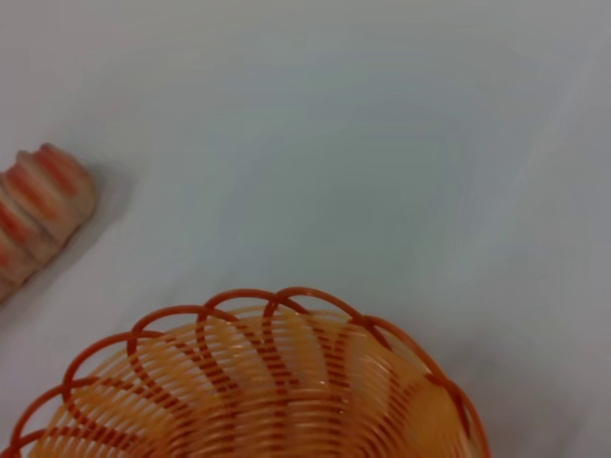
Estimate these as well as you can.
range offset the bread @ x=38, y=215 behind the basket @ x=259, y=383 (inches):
3
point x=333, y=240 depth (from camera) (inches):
11
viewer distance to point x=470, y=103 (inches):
12
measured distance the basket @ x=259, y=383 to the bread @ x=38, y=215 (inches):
7
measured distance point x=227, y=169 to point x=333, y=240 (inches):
3
